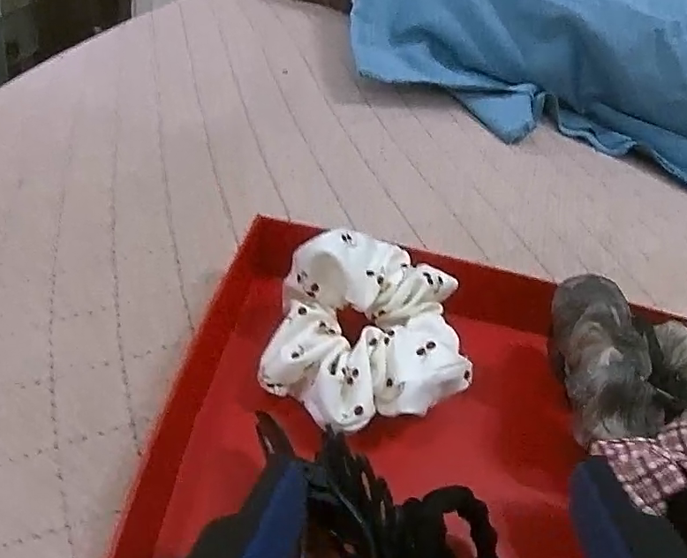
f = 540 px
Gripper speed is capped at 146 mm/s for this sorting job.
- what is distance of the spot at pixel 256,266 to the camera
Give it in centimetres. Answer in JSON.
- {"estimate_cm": 26.1}
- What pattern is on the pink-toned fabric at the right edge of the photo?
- Checkered
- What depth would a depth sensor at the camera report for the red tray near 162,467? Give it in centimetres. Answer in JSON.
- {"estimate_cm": 16.8}
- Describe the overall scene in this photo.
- A shallow red tray sits on a pale, quilted-looking surface and holds several hair accessories, including a white scrunchie, a grey one and some black items. A blue cloth lies behind it, and the dark tips of the gripper show at the bottom edge.
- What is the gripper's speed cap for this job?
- 146 mm/s
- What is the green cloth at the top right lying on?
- The cloth is blue; it's on a pale quilted surface.
